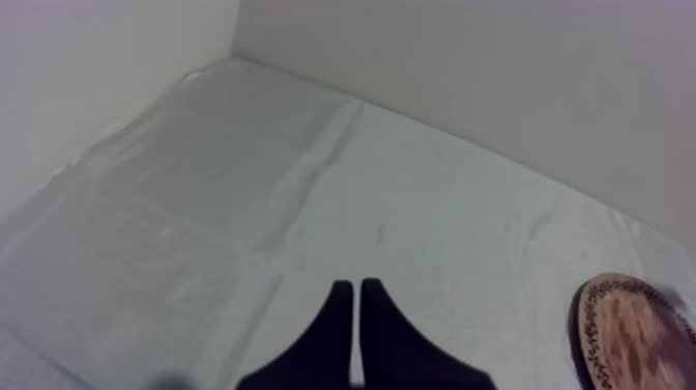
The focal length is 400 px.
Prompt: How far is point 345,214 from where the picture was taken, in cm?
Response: 41.2 centimetres

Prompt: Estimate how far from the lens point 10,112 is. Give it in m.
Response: 0.278 metres

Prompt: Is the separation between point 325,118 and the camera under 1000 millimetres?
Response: Yes

